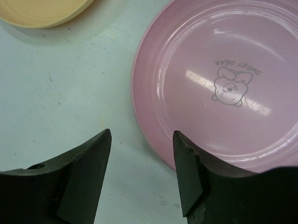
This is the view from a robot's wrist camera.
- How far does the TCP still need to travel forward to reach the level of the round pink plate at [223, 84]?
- 62 mm
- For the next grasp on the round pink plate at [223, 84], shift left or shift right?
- right
